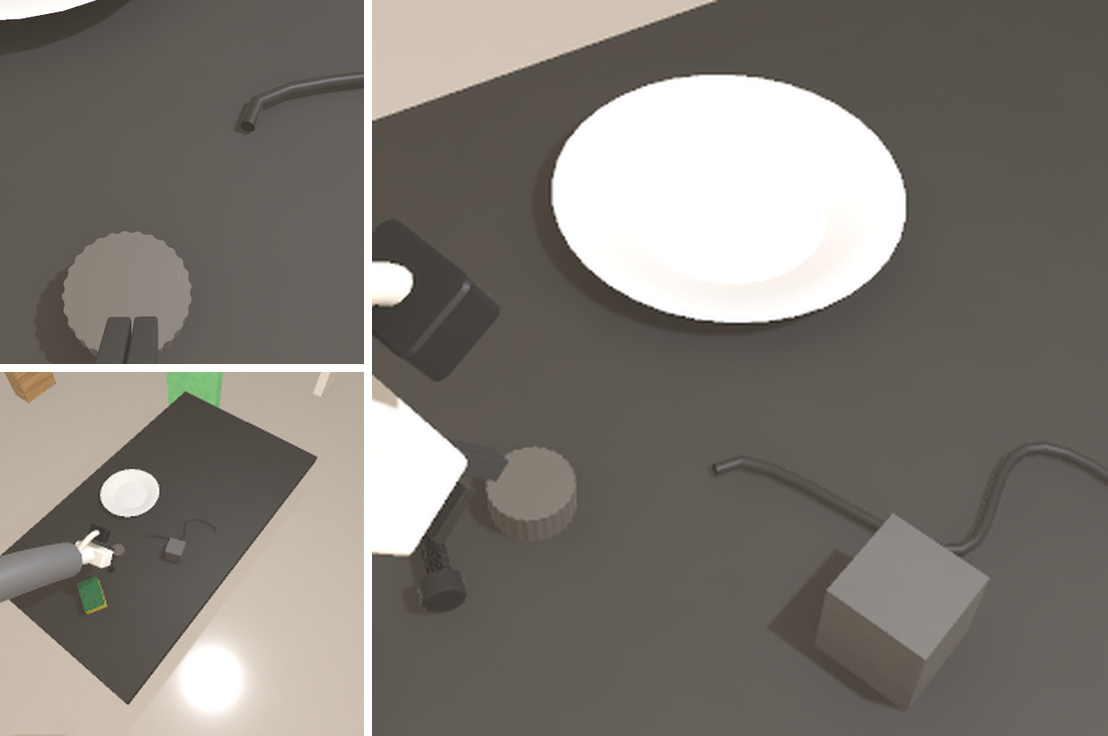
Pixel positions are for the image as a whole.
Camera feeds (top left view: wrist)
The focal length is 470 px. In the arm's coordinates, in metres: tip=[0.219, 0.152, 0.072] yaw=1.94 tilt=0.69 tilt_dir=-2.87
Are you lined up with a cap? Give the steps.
Cap: at (126, 287)
Spot straight below the gripper: (135, 356)
Gap right in the picture: about -0.003 m
Gap up in the picture: about 0.019 m
Picture right, in the arm's axes = (cos(yaw), sin(yaw)) = (cos(1.94), sin(1.94)) = (-0.361, 0.933)
Picture up, in the arm's axes = (-sin(yaw), cos(yaw)) = (-0.933, -0.361)
Move = gap right * picture right + gap up * picture up = -0.003 * (-0.361, 0.933) + 0.019 * (-0.933, -0.361) = (-0.017, -0.010) m
Goal = tip + move = (0.219, 0.152) + (-0.017, -0.010) = (0.202, 0.142) m
Distance to move = sqrt((-0.017)^2 + (-0.010)^2) = 0.01972 m
Lined up (within 0.02 m)? 0.01972 < 0.02, so yes
